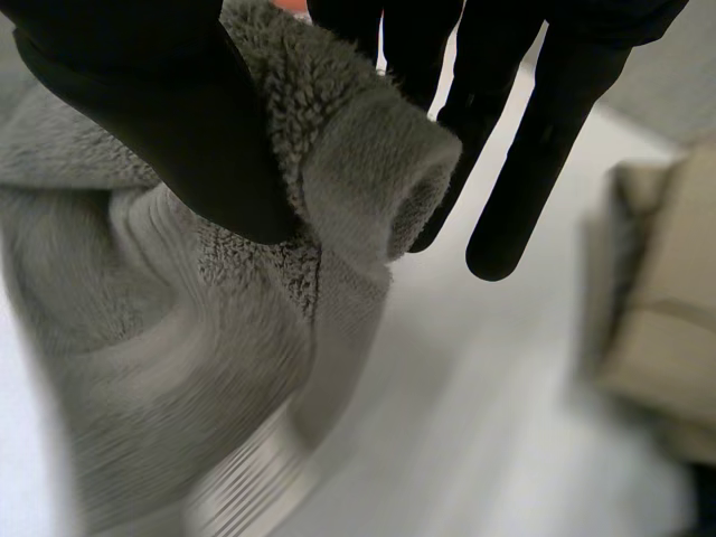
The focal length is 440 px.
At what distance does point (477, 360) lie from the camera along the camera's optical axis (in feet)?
0.872

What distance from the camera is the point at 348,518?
0.713ft

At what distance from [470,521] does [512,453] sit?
4.3 cm

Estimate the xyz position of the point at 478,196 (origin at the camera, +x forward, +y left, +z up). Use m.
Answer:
(0.345, -0.097, 0.054)

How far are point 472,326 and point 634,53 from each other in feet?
1.472

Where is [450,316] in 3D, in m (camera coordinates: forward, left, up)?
(0.279, -0.061, -0.032)

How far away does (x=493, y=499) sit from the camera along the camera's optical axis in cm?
23.0

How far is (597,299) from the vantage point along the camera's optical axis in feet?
0.988

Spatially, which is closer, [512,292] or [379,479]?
[379,479]

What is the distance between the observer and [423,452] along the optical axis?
0.236 meters

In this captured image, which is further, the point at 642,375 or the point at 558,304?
the point at 558,304

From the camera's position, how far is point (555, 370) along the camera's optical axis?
0.269 m

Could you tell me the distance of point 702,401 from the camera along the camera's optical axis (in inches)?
7.32

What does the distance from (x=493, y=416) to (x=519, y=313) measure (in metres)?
0.072

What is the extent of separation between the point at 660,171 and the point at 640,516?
21.0cm

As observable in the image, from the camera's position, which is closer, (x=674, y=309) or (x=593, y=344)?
(x=674, y=309)

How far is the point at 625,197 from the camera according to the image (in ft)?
0.986
